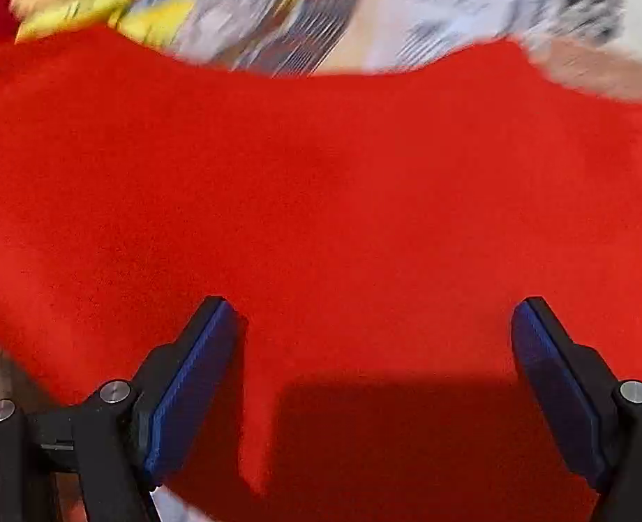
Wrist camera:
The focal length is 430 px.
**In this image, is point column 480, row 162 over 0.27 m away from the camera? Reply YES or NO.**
NO.

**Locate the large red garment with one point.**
column 384, row 222

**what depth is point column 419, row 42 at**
The z-distance from the camera to point column 419, row 42 is 0.28 m.

